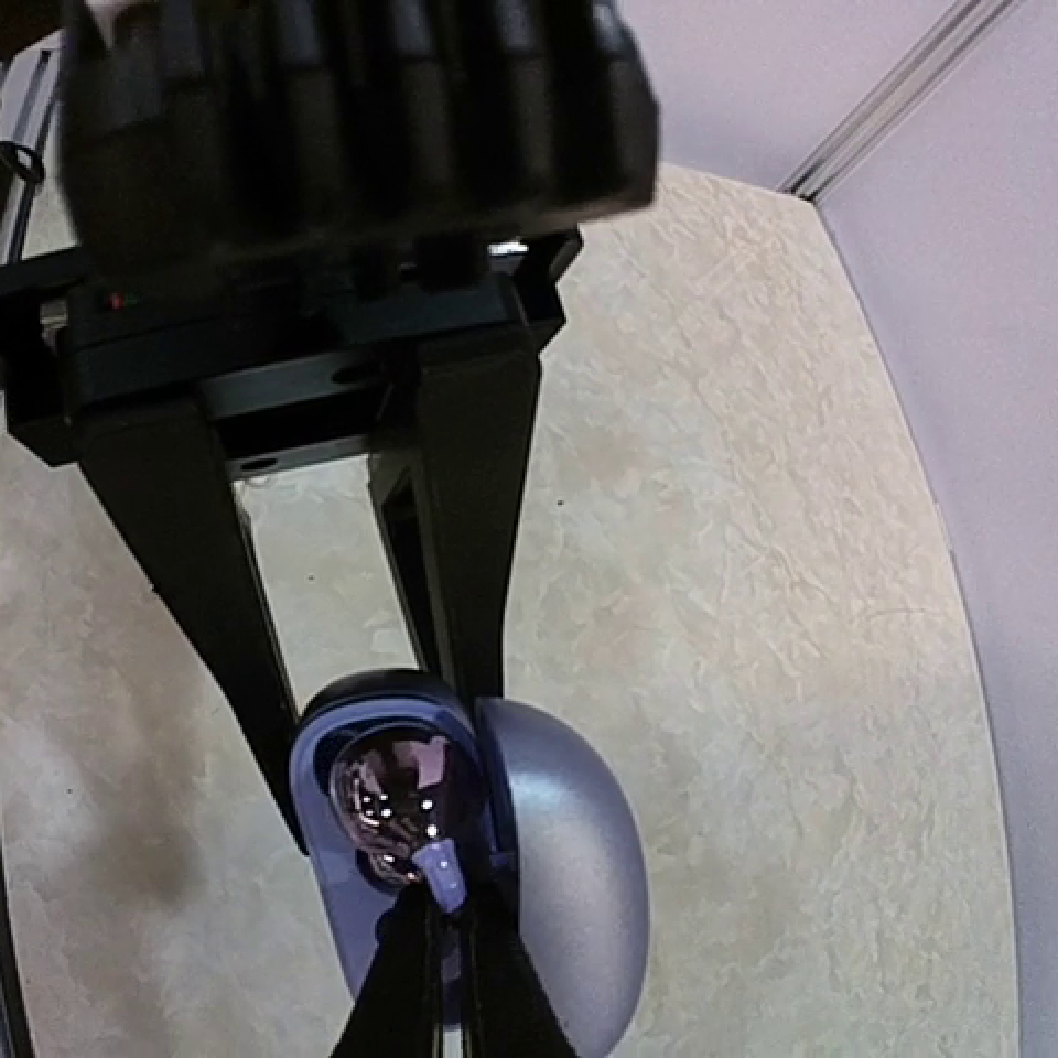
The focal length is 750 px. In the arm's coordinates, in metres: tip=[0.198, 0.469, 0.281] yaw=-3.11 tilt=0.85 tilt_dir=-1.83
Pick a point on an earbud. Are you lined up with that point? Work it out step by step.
Earbud: at (441, 873)
Where the gripper would land, going straight down: (449, 913)
Offset right in the picture ~ -0.005 m
Offset up in the picture ~ 0.007 m
Picture right, in the arm's axes = (cos(yaw), sin(yaw)) = (cos(-3.11), sin(-3.11)) = (-1.000, -0.032)
Picture up, in the arm's axes = (-sin(yaw), cos(yaw)) = (0.032, -1.000)
Move = offset right * picture right + offset up * picture up = -0.005 * (-1.000, -0.032) + 0.007 * (0.032, -1.000) = (0.005, -0.007) m
Target = tip + move = (0.198, 0.469) + (0.005, -0.007) = (0.203, 0.462) m
Length of the move = sqrt(0.005**2 + (-0.007)**2) = 0.009 m
Lined up (within 0.02 m)? 0.009 < 0.02, so yes
